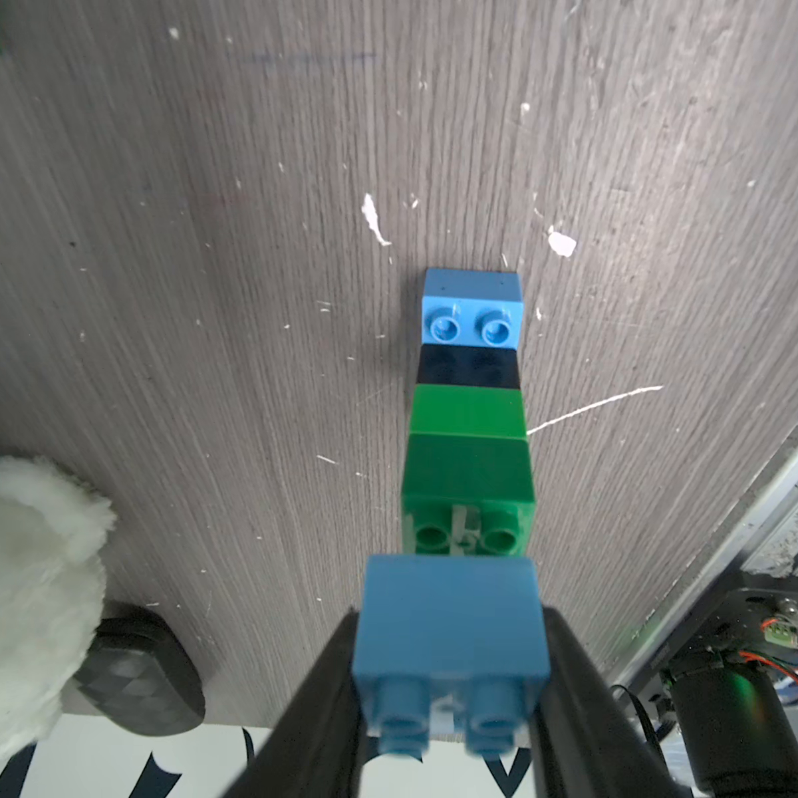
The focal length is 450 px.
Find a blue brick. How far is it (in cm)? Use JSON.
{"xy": [447, 650], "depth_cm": 7.1}
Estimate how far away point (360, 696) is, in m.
0.07
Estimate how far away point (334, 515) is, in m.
0.23
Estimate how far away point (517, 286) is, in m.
0.14
